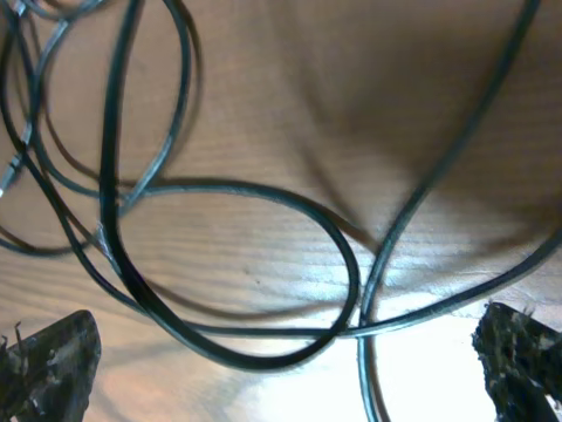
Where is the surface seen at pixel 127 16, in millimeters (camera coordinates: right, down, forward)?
(-82, -103, 199)

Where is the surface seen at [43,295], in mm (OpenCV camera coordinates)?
(-156, 56, 249)

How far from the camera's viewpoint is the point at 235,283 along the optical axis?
0.610 feet

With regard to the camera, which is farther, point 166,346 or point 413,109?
point 166,346

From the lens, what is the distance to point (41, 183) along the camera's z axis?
0.24 meters

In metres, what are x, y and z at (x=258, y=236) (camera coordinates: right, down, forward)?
(-0.011, 0.012, 0.178)

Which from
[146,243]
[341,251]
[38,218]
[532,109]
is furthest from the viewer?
[38,218]

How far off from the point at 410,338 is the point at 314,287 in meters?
0.04

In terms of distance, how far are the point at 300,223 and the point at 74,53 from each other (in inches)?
6.62

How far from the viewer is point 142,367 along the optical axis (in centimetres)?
21.7

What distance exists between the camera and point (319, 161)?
163 millimetres

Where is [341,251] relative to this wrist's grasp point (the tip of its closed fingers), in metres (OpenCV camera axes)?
(0.026, -0.017, 0.067)

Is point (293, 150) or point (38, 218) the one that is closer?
point (293, 150)

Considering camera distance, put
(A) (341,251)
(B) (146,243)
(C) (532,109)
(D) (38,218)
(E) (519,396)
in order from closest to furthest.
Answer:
(E) (519,396)
(C) (532,109)
(A) (341,251)
(B) (146,243)
(D) (38,218)

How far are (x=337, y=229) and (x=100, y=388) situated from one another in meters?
0.18

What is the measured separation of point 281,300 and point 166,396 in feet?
0.31

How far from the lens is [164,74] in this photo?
193 millimetres

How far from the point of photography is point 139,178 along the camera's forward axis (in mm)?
205

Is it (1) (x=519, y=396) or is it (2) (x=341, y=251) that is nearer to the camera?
(1) (x=519, y=396)

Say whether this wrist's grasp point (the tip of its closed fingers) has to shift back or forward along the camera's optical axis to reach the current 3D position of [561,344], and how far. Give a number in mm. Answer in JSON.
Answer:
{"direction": "back", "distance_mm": 20}

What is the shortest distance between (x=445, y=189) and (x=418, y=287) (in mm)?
40

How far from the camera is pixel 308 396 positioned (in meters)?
0.17

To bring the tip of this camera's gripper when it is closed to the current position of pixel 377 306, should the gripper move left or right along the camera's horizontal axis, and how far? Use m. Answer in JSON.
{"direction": "right", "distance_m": 0.041}

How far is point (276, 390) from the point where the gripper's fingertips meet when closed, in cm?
10.1

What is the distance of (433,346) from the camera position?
0.493 ft

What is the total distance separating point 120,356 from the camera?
0.734 feet

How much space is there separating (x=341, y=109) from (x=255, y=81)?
0.140 ft
